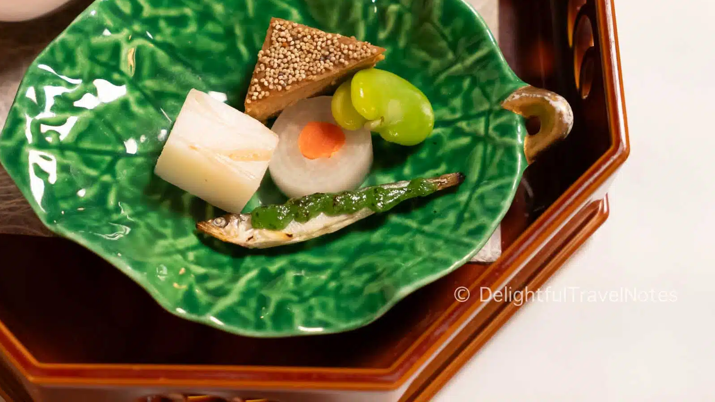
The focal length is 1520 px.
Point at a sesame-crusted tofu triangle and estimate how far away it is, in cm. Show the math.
Pixel: (302, 65)
Edges: (245, 94), (381, 48)
Apparent span = √((381 - 245)² + (94 - 48)²) = 144 px
True span ≈ 4.1 cm
Distance = focal length · true span / apparent span = 1520 · 4.1 / 144 = 43.3 cm
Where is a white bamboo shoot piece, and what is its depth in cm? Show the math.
Pixel: (216, 152)
Edges: (175, 120), (259, 186)
Apparent span = √((259 - 175)² + (186 - 120)²) = 107 px
True span ≈ 3.0 cm
Distance = focal length · true span / apparent span = 1520 · 3.0 / 107 = 42.6 cm
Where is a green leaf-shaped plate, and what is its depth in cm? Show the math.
Pixel: (214, 49)
Edges: (4, 127), (523, 140)
Apparent span = √((523 - 4)² + (140 - 127)²) = 519 px
True span ≈ 14.9 cm
Distance = focal length · true span / apparent span = 1520 · 14.9 / 519 = 43.6 cm
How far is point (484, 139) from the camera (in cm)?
42.5
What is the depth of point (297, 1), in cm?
45.6
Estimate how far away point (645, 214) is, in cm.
45.4
